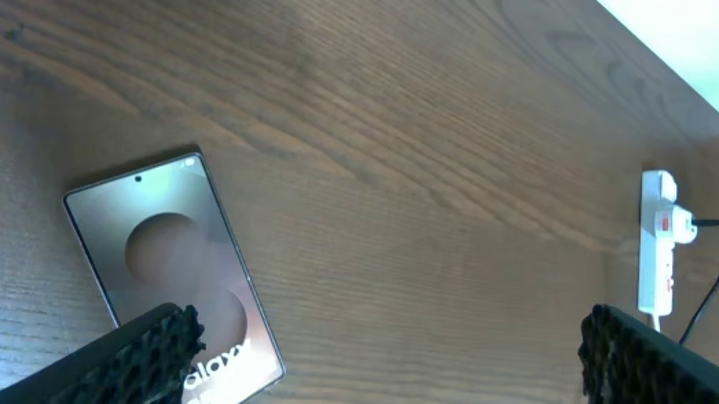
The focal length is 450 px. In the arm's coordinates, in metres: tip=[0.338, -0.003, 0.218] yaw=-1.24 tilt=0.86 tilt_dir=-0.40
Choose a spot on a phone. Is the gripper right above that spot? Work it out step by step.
Phone: pixel (147, 217)
Going straight down, the gripper lands at: (165, 269)
Error right in the picture ≈ -0.012 m
Error up in the picture ≈ 0.030 m
Picture right, in the arm's axes = (cos(yaw), sin(yaw)) = (cos(-1.24), sin(-1.24)) = (0.325, -0.946)
Picture up, in the arm's axes = (-sin(yaw), cos(yaw)) = (0.946, 0.325)
Move = error right × picture right + error up × picture up = -0.012 × (0.325, -0.946) + 0.030 × (0.946, 0.325) = (0.024, 0.021) m
New position = tip + move = (0.338, -0.003) + (0.024, 0.021) = (0.362, 0.018) m
Length of the move = √(0.024² + 0.021²) = 0.032 m
Lined up (within 0.02 m)? 0.032 ≥ 0.02, so no
